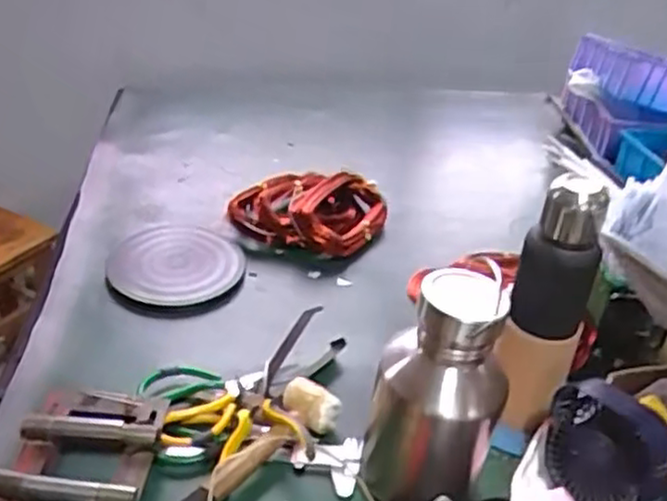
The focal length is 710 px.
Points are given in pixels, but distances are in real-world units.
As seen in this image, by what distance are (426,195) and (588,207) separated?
1.953ft

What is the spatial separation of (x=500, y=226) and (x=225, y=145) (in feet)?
2.110

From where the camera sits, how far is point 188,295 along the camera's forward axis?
0.982 m

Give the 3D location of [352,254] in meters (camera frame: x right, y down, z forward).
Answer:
(0.029, 0.005, 1.102)

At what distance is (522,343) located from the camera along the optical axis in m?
0.762

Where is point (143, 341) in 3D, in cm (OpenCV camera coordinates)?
(-25.8, 12.3, 95.5)

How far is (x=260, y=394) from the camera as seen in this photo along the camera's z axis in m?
0.836

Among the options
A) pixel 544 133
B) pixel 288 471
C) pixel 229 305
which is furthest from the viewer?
pixel 544 133

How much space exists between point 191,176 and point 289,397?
0.578m

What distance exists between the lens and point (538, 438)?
797 mm

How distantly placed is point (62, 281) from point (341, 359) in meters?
0.421

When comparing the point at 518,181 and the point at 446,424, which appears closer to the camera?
the point at 446,424

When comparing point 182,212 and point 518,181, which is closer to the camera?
point 182,212

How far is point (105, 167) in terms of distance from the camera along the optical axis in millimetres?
1322

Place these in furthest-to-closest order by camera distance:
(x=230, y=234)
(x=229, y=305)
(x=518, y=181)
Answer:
(x=518, y=181)
(x=230, y=234)
(x=229, y=305)

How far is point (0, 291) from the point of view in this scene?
6.181 feet

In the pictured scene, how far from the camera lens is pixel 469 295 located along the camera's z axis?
643 mm

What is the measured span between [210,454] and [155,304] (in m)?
0.283

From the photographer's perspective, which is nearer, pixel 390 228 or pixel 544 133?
pixel 390 228

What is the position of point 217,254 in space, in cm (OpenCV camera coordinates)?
(-17.8, 0.6, 107.9)

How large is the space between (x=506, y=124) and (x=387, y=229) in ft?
1.740

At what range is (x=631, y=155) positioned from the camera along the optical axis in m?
1.380

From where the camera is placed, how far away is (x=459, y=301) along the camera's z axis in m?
0.637
